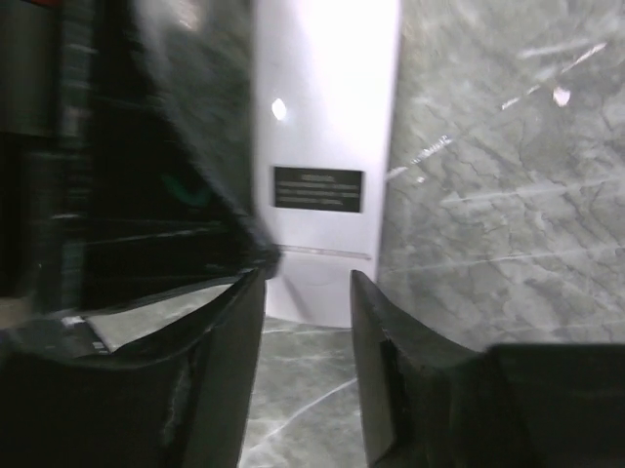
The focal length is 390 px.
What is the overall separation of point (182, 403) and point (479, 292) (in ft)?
0.48

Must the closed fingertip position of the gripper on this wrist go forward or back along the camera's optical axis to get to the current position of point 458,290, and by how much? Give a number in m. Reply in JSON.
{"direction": "forward", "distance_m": 0.026}

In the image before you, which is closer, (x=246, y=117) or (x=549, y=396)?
(x=549, y=396)

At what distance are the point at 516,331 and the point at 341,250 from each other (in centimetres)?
9.1

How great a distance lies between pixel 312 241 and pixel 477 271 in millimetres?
75

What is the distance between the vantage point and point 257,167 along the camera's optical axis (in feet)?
0.52

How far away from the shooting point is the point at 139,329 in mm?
211

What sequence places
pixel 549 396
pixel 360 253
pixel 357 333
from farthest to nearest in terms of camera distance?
pixel 360 253
pixel 357 333
pixel 549 396

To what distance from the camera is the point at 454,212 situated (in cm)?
16.6

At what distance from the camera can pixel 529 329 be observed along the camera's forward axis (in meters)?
0.17

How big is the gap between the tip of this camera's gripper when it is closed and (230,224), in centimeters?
3.5

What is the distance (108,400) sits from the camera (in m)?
0.05

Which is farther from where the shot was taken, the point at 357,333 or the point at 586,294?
the point at 586,294

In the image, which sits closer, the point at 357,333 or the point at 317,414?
the point at 357,333

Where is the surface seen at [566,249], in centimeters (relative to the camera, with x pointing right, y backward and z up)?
(10.5, -16.2, -0.7)

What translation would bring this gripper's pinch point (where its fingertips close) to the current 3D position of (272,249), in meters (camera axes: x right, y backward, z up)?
(-0.014, -0.012, 0.011)

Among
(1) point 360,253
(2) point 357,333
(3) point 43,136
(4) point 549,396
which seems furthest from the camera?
(1) point 360,253

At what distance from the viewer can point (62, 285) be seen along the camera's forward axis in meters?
0.10

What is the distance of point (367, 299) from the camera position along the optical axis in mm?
109

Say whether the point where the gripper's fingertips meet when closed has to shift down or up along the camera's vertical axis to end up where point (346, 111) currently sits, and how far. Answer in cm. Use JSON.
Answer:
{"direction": "up", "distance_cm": 6.4}

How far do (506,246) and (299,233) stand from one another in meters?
0.09

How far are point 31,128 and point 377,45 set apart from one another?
11.0 centimetres

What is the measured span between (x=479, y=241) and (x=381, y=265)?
44mm

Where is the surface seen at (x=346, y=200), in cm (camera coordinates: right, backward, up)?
(1.1, -15.4, 1.3)

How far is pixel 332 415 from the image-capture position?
0.20 m

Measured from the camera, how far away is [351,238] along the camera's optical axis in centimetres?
15.8

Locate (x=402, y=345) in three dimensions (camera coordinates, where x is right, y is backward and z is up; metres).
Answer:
(0.017, -0.077, -0.023)
